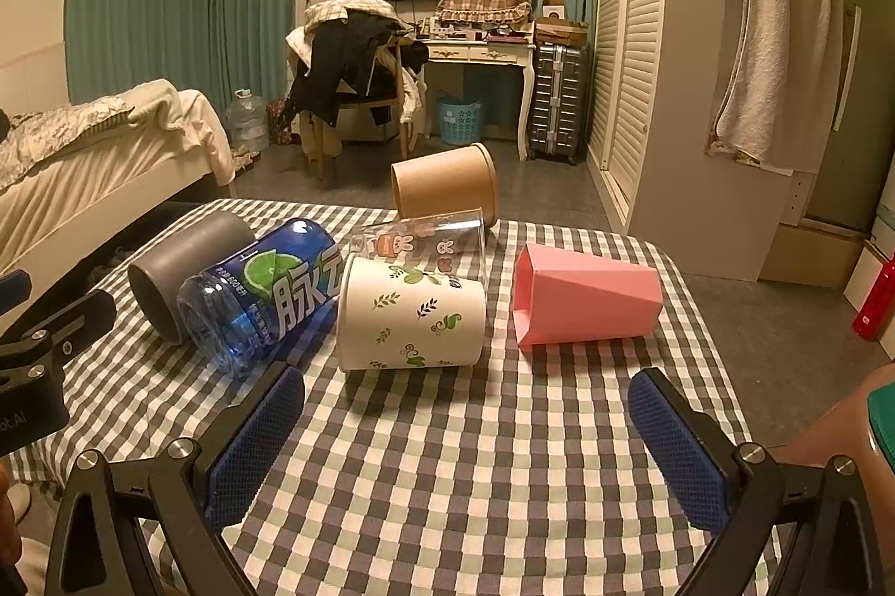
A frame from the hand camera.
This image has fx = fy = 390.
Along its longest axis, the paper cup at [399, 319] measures 81 millimetres.
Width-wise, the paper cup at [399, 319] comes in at 57 millimetres.
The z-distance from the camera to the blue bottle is 193 millimetres.
